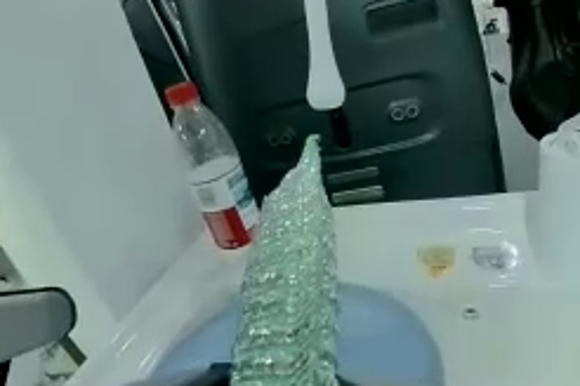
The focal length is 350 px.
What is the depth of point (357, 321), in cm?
31.2
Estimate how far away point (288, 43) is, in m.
0.580
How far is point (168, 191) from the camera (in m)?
0.526
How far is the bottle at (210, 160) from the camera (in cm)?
38.4
